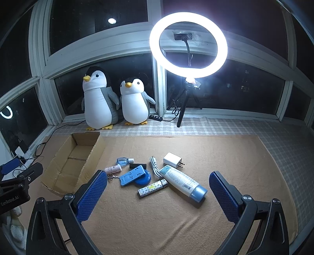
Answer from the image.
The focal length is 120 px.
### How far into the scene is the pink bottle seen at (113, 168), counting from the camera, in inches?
approx. 13.5 inches

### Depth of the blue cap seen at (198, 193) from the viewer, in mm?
approx. 262 millimeters

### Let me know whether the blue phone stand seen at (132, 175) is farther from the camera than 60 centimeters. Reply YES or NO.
NO

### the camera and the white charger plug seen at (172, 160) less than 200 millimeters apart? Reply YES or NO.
NO

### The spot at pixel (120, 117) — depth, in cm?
approx. 59.8 centimeters

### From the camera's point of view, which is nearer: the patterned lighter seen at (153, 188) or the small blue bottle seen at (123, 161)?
the patterned lighter

